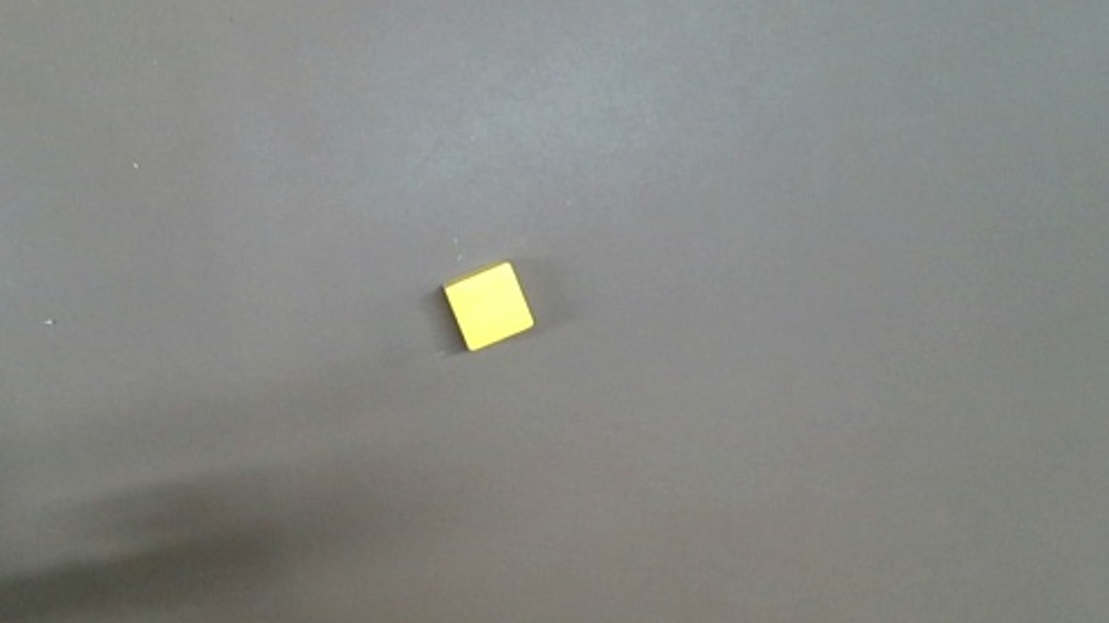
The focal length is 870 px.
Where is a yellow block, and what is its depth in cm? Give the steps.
Position in the image: (489, 309)
Endpoints: (476, 273), (502, 337)
Apparent size = √((502 - 476)² + (337 - 273)²) = 69 px
Real size ≈ 5.2 cm
Distance = focal length × real size / apparent size = 870 × 5.2 / 69 = 65.6 cm
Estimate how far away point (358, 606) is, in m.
0.695
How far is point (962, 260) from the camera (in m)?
0.674
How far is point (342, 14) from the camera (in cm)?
63.9
